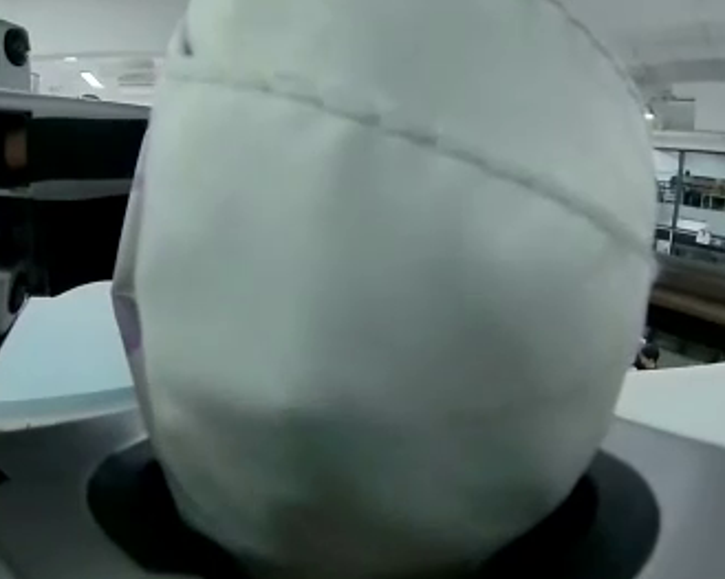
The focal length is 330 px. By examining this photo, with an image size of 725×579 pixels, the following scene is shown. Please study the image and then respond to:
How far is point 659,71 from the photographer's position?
3306 millimetres

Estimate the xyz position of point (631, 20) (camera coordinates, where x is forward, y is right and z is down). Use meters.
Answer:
(2.557, 3.372, -3.113)

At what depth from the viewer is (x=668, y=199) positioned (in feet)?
15.551

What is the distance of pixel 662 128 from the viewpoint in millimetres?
4134

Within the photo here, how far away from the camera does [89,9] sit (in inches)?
78.39

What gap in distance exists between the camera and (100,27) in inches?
84.88

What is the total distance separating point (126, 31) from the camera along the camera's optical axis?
7.552 ft

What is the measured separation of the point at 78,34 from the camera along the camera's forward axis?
6.881 feet

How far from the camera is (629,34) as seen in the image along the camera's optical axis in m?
2.807

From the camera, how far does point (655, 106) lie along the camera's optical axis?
3.869m
